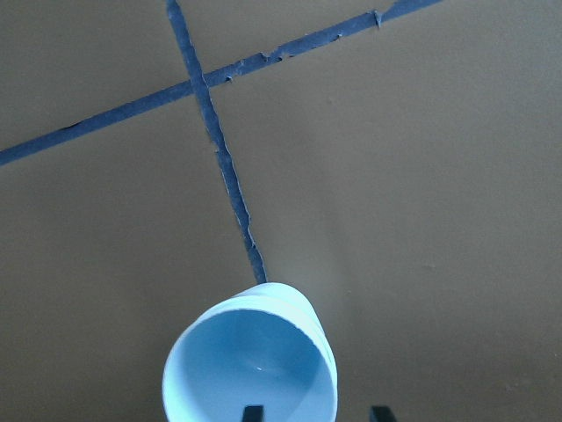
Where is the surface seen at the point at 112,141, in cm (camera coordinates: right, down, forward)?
(-11.8, -4.7, 28.2)

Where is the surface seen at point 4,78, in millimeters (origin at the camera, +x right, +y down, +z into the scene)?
(-198, -93, 288)

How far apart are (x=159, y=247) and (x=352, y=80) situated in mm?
172

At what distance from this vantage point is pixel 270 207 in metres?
0.274

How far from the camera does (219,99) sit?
0.899 feet

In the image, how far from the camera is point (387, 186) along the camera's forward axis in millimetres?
266

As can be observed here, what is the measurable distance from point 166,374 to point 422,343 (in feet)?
0.547

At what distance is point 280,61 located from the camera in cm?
27.0

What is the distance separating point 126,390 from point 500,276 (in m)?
0.266

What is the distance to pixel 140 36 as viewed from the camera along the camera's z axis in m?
0.278

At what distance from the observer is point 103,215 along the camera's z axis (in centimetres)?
28.5

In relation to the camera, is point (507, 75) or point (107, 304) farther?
point (107, 304)

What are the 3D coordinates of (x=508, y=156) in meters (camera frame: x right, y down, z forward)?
(0.145, -0.034, 0.259)

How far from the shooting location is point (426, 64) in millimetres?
261

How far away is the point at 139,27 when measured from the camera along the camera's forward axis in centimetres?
27.8

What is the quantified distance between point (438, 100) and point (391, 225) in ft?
0.281

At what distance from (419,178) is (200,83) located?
15.9cm

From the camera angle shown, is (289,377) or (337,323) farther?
(337,323)

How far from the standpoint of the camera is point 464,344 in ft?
0.870

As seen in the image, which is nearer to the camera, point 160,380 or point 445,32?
point 445,32

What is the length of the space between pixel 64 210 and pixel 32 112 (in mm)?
73
